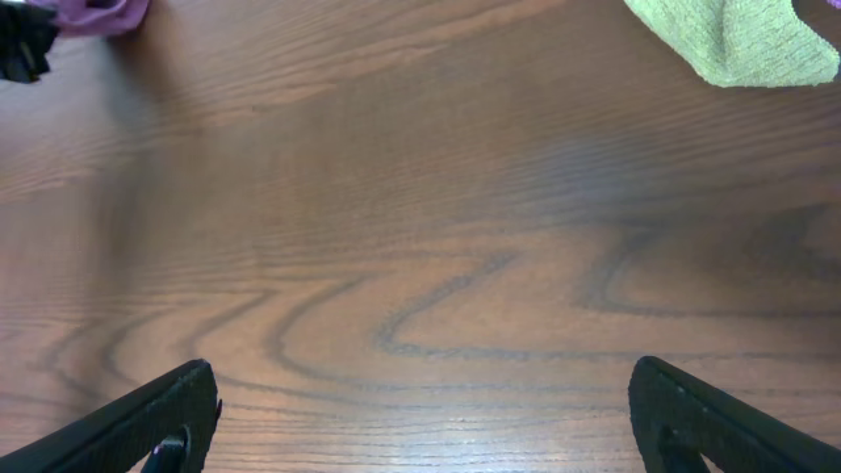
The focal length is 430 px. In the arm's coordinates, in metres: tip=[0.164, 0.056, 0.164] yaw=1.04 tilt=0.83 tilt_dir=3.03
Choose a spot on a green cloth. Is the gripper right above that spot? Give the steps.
Green cloth: at (749, 46)
Spot straight below the gripper: (541, 380)
Offset right in the picture ≈ 0.127 m
Offset up in the picture ≈ 0.172 m
Picture right, in the arm's axes = (cos(yaw), sin(yaw)) = (cos(1.04), sin(1.04)) = (0.506, 0.862)
Picture up, in the arm's axes = (-sin(yaw), cos(yaw)) = (-0.862, 0.506)
Move = offset right × picture right + offset up × picture up = 0.127 × (0.506, 0.862) + 0.172 × (-0.862, 0.506) = (-0.084, 0.197) m
Goal = tip + move = (0.164, 0.056) + (-0.084, 0.197) = (0.080, 0.253) m
Distance to move = √((-0.084)² + 0.197²) = 0.214 m
Lined up (within 0.02 m)? 0.214 ≥ 0.02, so no
